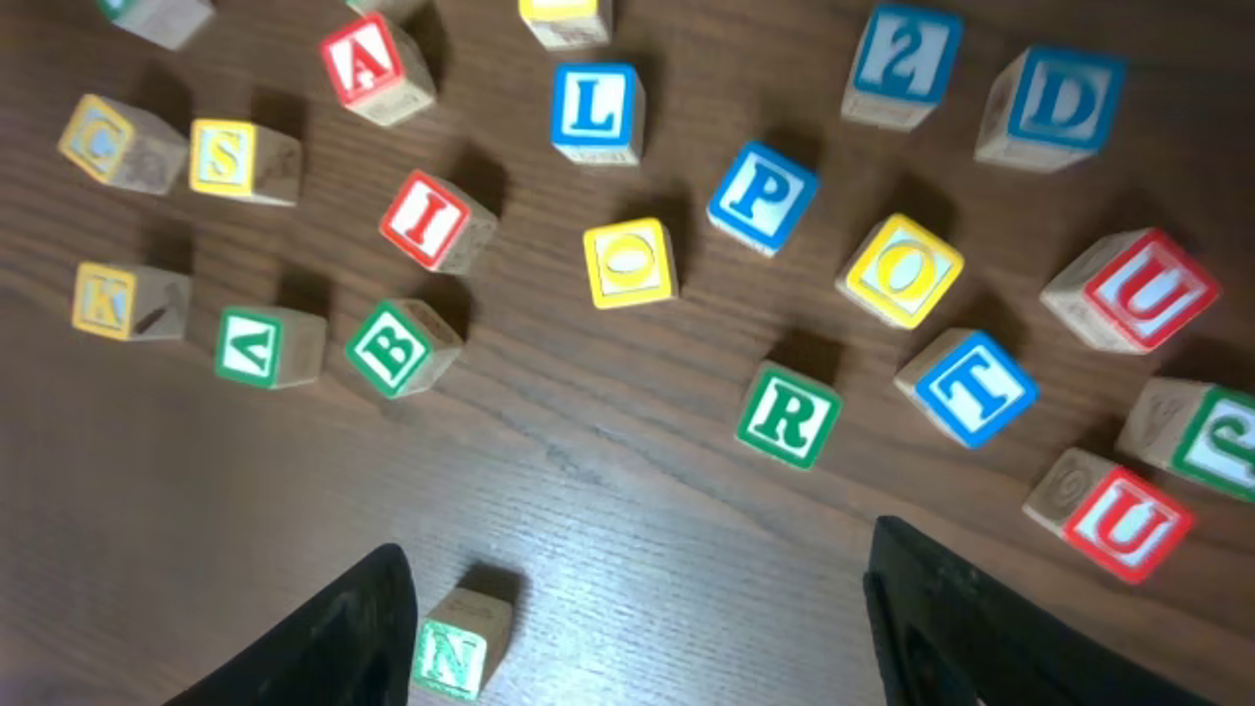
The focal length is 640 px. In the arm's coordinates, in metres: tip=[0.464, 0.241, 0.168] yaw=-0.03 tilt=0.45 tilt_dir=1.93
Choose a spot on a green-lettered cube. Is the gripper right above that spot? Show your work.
Green-lettered cube: at (791, 412)
Going straight down, the gripper lands at: (697, 428)
Offset right in the image: about 0.036 m
Offset up in the image: about 0.011 m
Image right, in the arm's axes = (cos(yaw), sin(yaw)) = (cos(-0.03), sin(-0.03)) = (1.000, -0.030)
Image up, in the arm's axes = (-sin(yaw), cos(yaw)) = (0.030, 1.000)
Move = offset right * image right + offset up * image up = 0.036 * (1.000, -0.030) + 0.011 * (0.030, 1.000) = (0.036, 0.010) m
New position = tip + move = (0.464, 0.241) + (0.036, 0.010) = (0.500, 0.251) m
Length of the move = sqrt(0.036^2 + 0.010^2) = 0.037 m
Lined up (within 0.02 m)? 0.037 >= 0.02, so no
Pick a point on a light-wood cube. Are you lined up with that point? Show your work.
Light-wood cube: at (120, 144)
Going straight down, the gripper lands at: (697, 428)
Offset right in the image: about -0.249 m
Offset up in the image: about 0.120 m
Image right, in the arm's axes = (cos(yaw), sin(yaw)) = (cos(-0.03), sin(-0.03)) = (1.000, -0.030)
Image up, in the arm's axes = (-sin(yaw), cos(yaw)) = (0.030, 1.000)
Move = offset right * image right + offset up * image up = -0.249 * (1.000, -0.030) + 0.120 * (0.030, 1.000) = (-0.245, 0.127) m
New position = tip + move = (0.464, 0.241) + (-0.245, 0.127) = (0.219, 0.368) m
Length of the move = sqrt((-0.245)^2 + 0.127^2) = 0.276 m
Lined up (within 0.02 m)? 0.276 >= 0.02, so no
